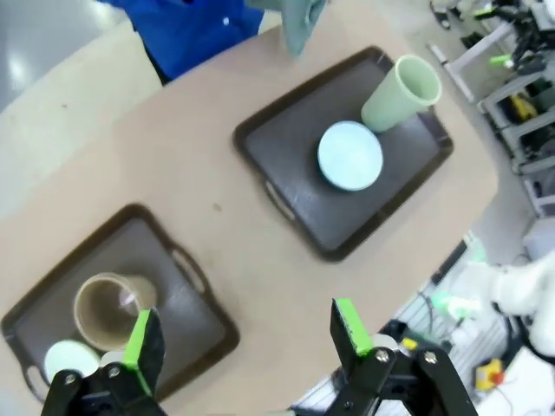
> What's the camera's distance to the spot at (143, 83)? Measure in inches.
56.0 in
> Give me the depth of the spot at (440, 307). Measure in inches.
28.2 in
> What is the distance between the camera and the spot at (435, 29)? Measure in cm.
181.1 cm
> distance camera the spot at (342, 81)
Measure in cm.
58.5 cm
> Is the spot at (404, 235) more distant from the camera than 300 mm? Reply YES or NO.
YES
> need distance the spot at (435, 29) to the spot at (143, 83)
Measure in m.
2.027 m
